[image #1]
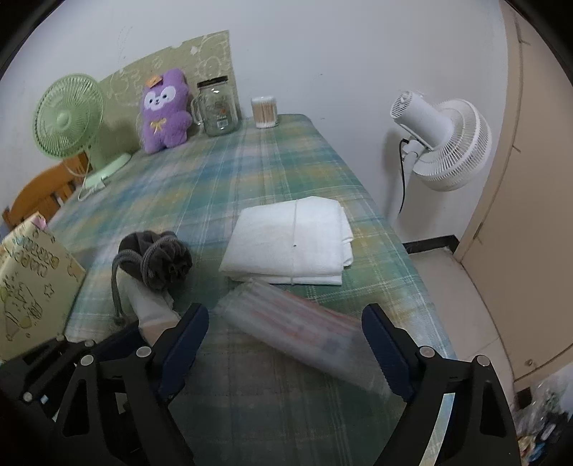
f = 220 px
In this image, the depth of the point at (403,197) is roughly 594 mm.
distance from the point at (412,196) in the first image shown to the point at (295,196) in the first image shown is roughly 788 mm
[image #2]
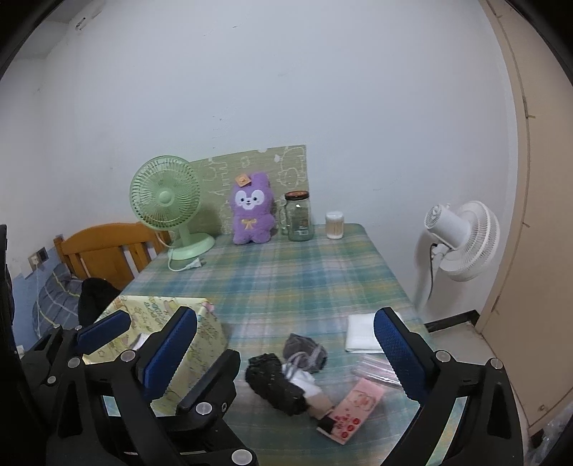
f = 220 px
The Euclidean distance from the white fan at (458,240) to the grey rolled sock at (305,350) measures 634 mm.
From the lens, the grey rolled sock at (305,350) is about 270 mm away.
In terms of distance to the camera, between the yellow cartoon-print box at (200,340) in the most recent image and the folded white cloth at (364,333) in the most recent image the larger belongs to the folded white cloth.
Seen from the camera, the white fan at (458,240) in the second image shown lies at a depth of 557 mm.
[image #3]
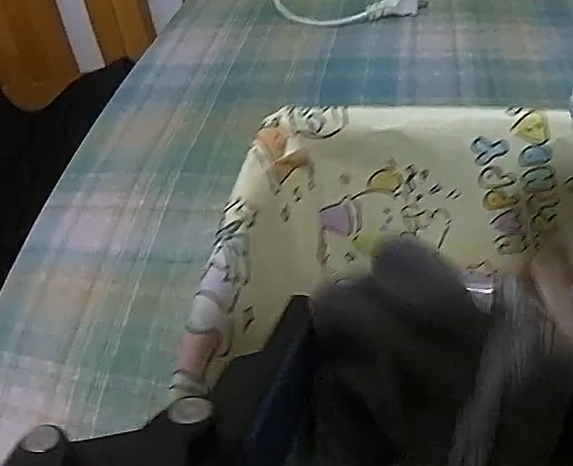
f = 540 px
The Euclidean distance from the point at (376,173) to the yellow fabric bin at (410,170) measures 12 mm.
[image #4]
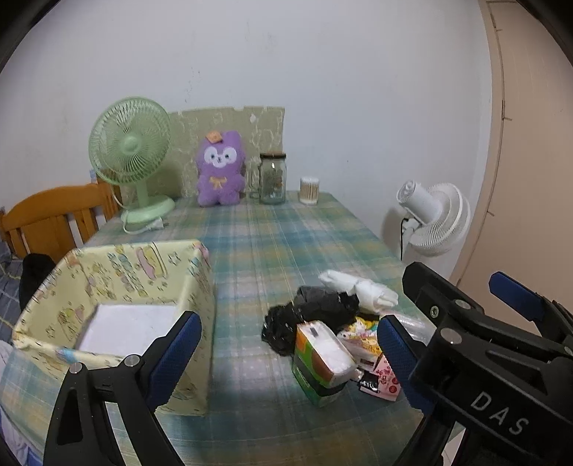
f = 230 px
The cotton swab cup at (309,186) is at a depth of 637 mm.
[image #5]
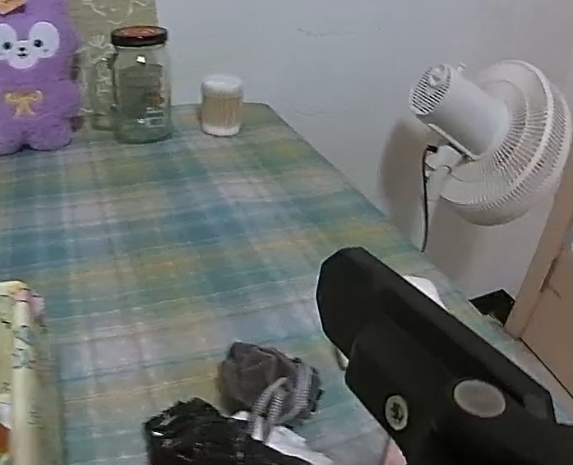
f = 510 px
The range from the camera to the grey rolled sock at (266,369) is 276 mm.
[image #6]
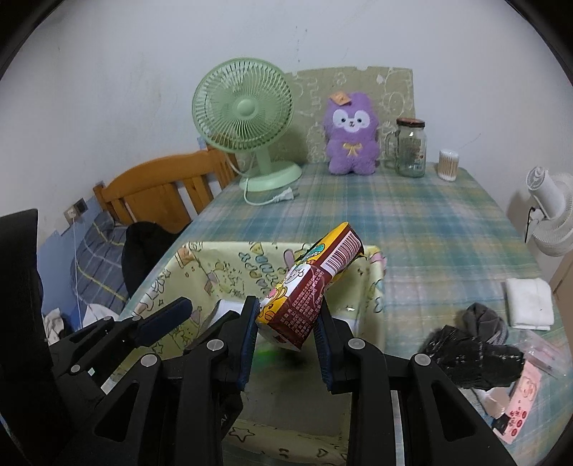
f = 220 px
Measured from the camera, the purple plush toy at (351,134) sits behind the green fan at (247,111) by 83 mm.
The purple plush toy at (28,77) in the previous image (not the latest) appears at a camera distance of 534 mm.
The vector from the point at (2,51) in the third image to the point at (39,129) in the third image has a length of 161 mm.
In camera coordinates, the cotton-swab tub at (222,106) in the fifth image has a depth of 647 mm.
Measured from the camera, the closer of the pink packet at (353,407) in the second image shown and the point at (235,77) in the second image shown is the pink packet at (353,407) in the second image shown.
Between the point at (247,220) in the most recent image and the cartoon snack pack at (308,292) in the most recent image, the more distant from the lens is the point at (247,220) in the most recent image.
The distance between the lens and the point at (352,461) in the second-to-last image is 288 mm.
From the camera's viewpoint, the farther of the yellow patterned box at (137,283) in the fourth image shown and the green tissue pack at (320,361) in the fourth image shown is the yellow patterned box.
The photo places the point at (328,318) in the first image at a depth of 123 mm.
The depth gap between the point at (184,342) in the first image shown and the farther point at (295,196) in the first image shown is 155 mm.
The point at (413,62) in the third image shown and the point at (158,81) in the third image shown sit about 198 mm from each other.
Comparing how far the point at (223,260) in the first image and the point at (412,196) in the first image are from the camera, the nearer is the point at (223,260) in the first image.
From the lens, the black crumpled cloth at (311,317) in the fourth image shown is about 193 mm away.
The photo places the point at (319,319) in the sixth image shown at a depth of 98 mm.
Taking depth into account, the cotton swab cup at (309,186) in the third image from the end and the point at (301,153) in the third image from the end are 149 mm apart.
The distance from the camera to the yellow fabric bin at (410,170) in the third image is 182 mm.
